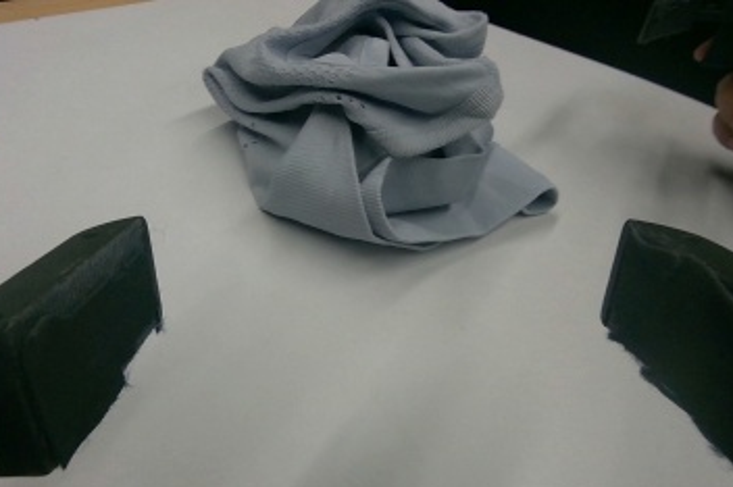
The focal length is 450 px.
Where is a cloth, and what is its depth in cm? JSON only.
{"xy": [386, 115], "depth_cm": 19.5}
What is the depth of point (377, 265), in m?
0.220
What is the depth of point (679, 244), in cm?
7.2
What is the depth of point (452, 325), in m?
0.201
